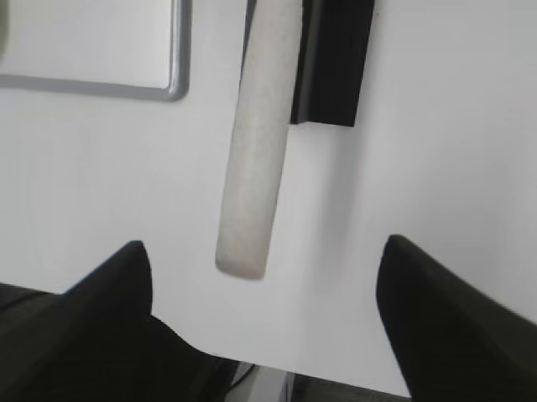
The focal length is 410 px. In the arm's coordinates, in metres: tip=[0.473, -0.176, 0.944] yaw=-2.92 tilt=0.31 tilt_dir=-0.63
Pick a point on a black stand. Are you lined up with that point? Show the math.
Black stand: at (335, 63)
Where the gripper would land: (278, 245)
Offset right in the picture ≈ 0.013 m
Offset up in the picture ≈ 0.073 m
Picture right, in the arm's axes = (cos(yaw), sin(yaw)) = (cos(-2.92), sin(-2.92)) = (-0.976, -0.220)
Picture up, in the arm's axes = (-sin(yaw), cos(yaw)) = (0.220, -0.976)
Move = offset right × picture right + offset up × picture up = 0.013 × (-0.976, -0.220) + 0.073 × (0.220, -0.976) = (0.003, -0.074) m
Goal = tip + move = (0.473, -0.176) + (0.003, -0.074) = (0.476, -0.250) m
Length of the move = √(0.003² + (-0.074)²) = 0.074 m
Lined up (within 0.02 m)? 0.074 ≥ 0.02, so no
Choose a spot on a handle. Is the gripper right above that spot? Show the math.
Handle: at (253, 151)
Where the gripper would land: (278, 245)
Offset right in the picture ≈ -0.008 m
Offset up in the picture ≈ 0.034 m
Picture right, in the arm's axes = (cos(yaw), sin(yaw)) = (cos(-2.92), sin(-2.92)) = (-0.976, -0.220)
Picture up, in the arm's axes = (-sin(yaw), cos(yaw)) = (0.220, -0.976)
Move = offset right × picture right + offset up × picture up = -0.008 × (-0.976, -0.220) + 0.034 × (0.220, -0.976) = (0.015, -0.031) m
Goal = tip + move = (0.473, -0.176) + (0.015, -0.031) = (0.488, -0.207) m
Length of the move = √(0.015² + (-0.031)²) = 0.034 m
Lined up (within 0.02 m)? 0.034 ≥ 0.02, so no
